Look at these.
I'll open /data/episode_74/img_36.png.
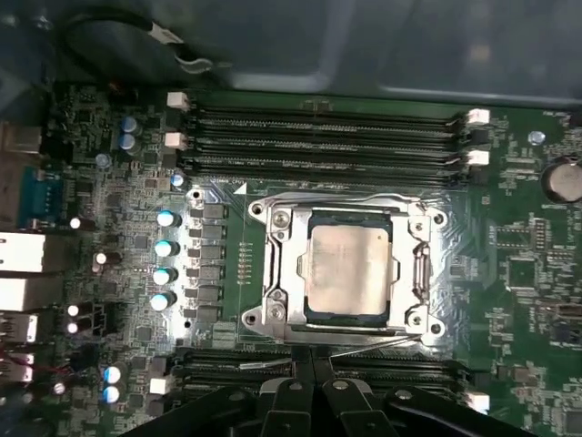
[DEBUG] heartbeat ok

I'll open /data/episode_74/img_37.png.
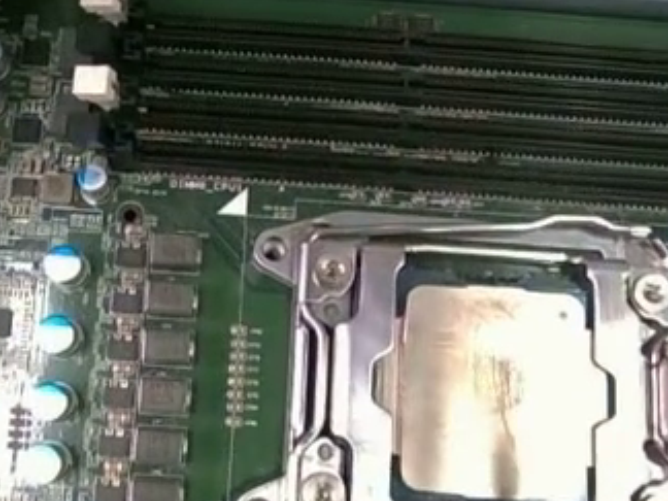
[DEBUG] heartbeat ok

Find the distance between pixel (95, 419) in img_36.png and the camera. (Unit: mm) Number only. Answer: 178
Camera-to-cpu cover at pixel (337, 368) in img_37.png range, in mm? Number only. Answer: 172
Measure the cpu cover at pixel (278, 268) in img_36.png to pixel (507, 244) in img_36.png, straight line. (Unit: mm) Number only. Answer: 120
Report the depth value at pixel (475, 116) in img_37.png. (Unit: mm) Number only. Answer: 192
